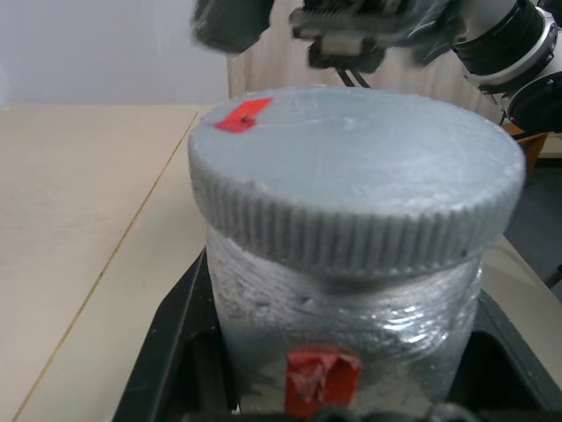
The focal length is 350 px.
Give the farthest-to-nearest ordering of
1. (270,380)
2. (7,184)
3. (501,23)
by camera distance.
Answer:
(7,184) → (501,23) → (270,380)

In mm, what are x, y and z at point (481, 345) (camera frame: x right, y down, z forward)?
(37, 24, 63)

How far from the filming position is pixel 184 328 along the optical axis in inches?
2.38

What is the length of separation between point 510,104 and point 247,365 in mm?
321

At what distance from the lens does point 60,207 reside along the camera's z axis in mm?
381

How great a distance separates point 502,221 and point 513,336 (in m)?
0.024

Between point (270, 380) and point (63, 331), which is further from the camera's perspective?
point (63, 331)

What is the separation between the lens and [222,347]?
63 millimetres

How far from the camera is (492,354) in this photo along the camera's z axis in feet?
0.203

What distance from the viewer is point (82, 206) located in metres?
0.382

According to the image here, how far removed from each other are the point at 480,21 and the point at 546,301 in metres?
0.217

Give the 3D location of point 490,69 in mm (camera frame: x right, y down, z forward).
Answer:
(164, -112, 269)

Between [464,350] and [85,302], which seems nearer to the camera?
[464,350]

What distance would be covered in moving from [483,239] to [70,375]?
0.265 meters

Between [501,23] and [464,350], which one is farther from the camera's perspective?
[501,23]

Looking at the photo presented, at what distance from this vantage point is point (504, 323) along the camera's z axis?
0.064 meters

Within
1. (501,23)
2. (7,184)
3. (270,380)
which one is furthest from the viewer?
(7,184)

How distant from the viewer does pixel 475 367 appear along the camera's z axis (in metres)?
0.065

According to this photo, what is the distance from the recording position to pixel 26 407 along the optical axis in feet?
0.690

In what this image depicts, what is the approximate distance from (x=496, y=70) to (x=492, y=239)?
0.912 feet

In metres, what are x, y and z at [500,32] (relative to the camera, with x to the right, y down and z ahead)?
(0.156, -0.130, 0.245)

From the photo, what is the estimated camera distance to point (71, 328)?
0.256 metres

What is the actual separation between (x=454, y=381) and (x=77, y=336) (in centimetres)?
26.5
